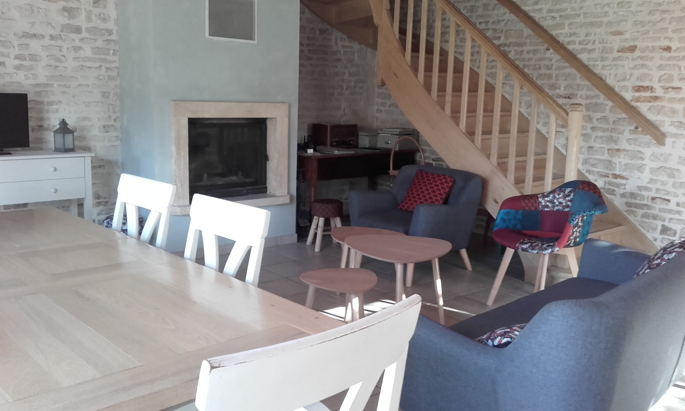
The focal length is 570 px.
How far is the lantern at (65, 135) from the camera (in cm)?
404.0
